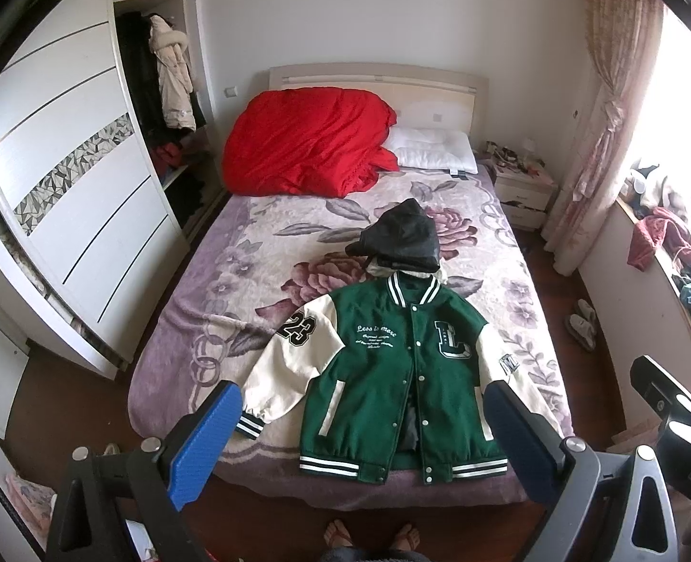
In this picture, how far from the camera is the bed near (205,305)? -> 0.96 metres
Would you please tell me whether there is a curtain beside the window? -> Yes, there is.
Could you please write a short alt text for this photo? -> A green and cream varsity jacket is laid out on a bed with a floral cover and a bunched-up red duvet.
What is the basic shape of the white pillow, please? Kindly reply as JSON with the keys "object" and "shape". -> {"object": "white pillow", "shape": "rectangular"}
